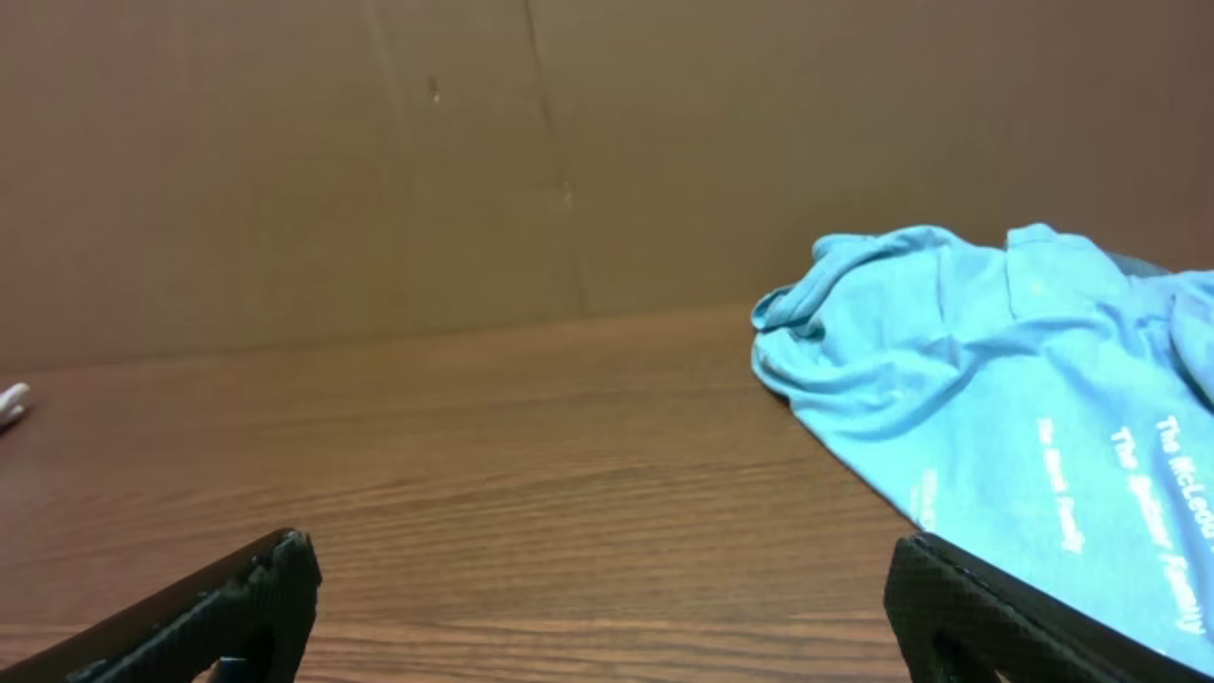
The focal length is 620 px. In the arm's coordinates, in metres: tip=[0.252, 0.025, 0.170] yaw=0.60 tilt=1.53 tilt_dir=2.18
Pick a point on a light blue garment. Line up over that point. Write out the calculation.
Light blue garment: pixel (993, 372)
Where the gripper would land: below the picture
Gap right in the picture ≈ 0.216 m
Gap up in the picture ≈ 0.253 m
Picture right, in the arm's axes = (cos(yaw), sin(yaw)) = (cos(0.60), sin(0.60)) = (0.825, 0.565)
Picture up, in the arm's axes = (-sin(yaw), cos(yaw)) = (-0.565, 0.825)
Move = gap right * picture right + gap up * picture up = 0.216 * (0.825, 0.565) + 0.253 * (-0.565, 0.825) = (0.035, 0.331) m
Target = tip + move = (0.252, 0.025) + (0.035, 0.331) = (0.287, 0.356) m
Distance to move = sqrt(0.035^2 + 0.331^2) = 0.333 m
Lined up already (within 0.02 m)? 0.333 >= 0.02, so no
